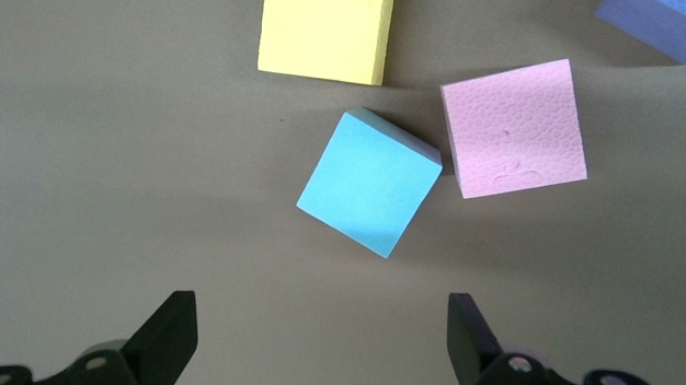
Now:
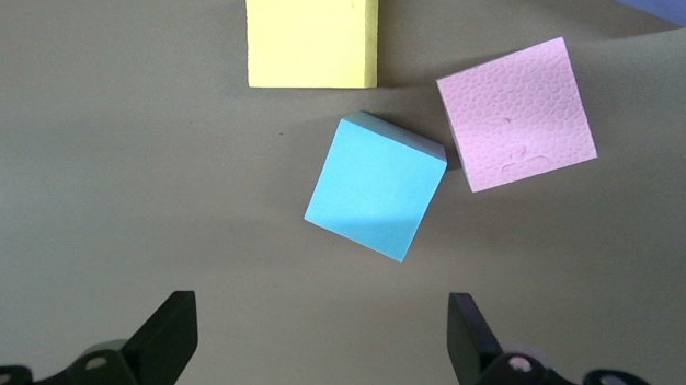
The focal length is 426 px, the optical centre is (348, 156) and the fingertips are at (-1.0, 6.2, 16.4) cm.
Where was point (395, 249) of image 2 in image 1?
[381, 246]
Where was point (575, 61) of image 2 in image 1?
[577, 84]
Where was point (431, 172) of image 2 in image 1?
[425, 174]
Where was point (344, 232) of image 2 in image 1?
[333, 224]
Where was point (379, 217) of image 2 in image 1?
[370, 212]
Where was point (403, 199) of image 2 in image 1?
[396, 198]
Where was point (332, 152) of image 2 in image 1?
[331, 144]
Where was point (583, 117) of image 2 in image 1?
[578, 139]
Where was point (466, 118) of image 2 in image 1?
[466, 126]
